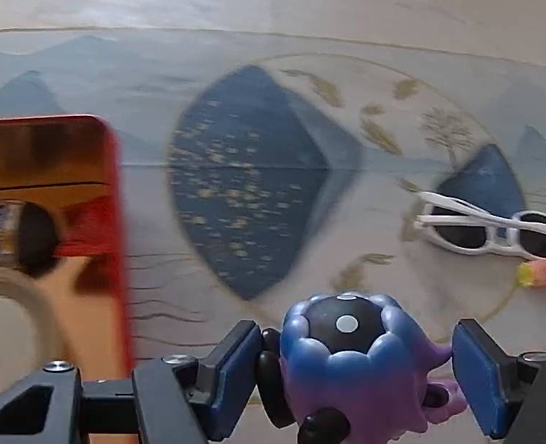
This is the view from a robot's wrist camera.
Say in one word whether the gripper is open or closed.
Open

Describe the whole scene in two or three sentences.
A robot gripper's two dark fingers are on either side of a shiny purple and blue toy with black parts. Under it is a pale surface decorated with blue shapes and gold leaf patterns. A red-rimmed container holding a few items is on the left, and white-framed sunglasses lie on the right.

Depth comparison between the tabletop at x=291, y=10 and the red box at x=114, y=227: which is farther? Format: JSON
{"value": "tabletop"}

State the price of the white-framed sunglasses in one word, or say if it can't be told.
Unknown

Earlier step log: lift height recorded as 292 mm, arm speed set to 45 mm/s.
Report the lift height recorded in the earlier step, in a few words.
292 mm

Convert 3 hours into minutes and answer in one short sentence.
Three hours is 180 minutes.

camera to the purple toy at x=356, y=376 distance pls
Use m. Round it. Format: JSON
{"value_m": 0.12}

